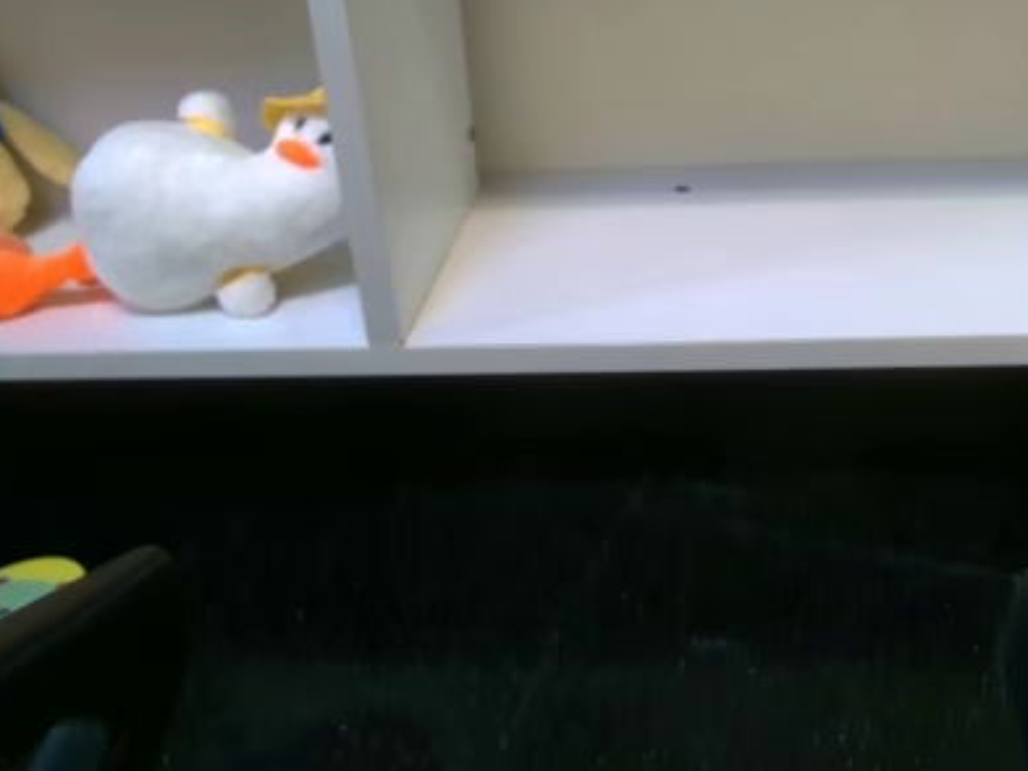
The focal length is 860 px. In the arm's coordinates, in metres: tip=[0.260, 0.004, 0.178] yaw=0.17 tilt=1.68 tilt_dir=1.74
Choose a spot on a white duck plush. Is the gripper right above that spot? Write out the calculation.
White duck plush: at (200, 211)
Going straight down, the gripper lands: below the picture
Gap right in the picture ~ -0.170 m
Gap up in the picture ~ 0.220 m
Picture right, in the arm's axes = (cos(yaw), sin(yaw)) = (cos(0.17), sin(0.17)) = (0.986, 0.169)
Picture up, in the arm's axes = (-sin(yaw), cos(yaw)) = (-0.169, 0.986)
Move = gap right * picture right + gap up * picture up = -0.170 * (0.986, 0.169) + 0.220 * (-0.169, 0.986) = (-0.205, 0.188) m
Goal = tip + move = (0.260, 0.004) + (-0.205, 0.188) = (0.055, 0.192) m
Distance to move = sqrt((-0.205)**2 + 0.188**2) = 0.278 m
Lined up (within 0.02 m)? 0.278 >= 0.02, so no
